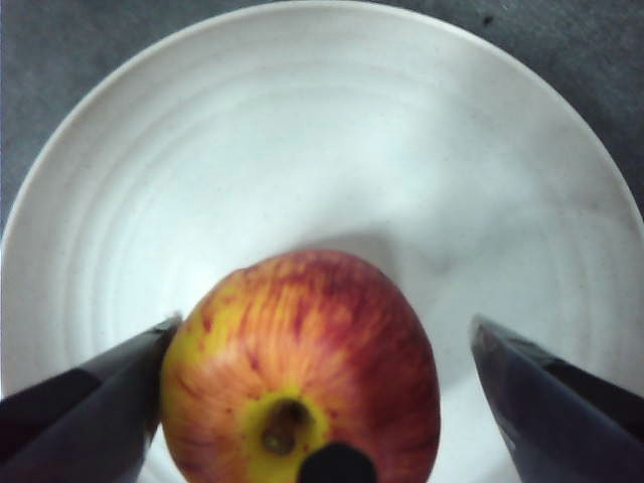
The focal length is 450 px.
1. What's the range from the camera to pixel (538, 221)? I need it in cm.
14.4 centimetres
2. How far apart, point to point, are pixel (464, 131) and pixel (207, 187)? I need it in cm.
8.4 centimetres
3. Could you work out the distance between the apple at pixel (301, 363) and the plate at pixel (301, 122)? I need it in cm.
8.7 centimetres
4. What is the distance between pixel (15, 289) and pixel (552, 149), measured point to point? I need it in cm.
16.8 centimetres
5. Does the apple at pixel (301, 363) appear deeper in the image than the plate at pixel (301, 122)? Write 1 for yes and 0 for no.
0
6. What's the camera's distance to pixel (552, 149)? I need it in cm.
13.5 centimetres
